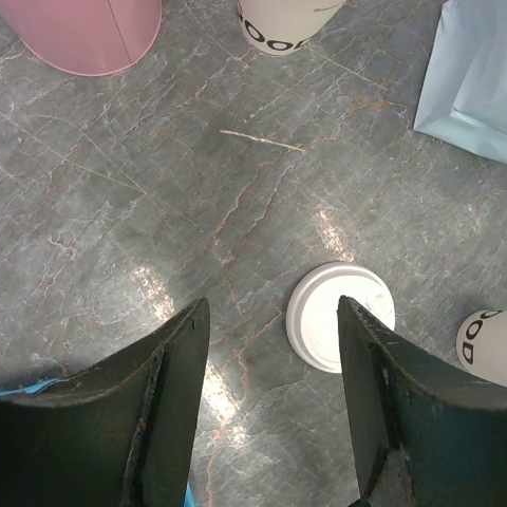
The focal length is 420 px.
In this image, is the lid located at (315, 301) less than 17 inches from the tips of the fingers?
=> Yes
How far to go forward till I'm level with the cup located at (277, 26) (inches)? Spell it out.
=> Eight inches
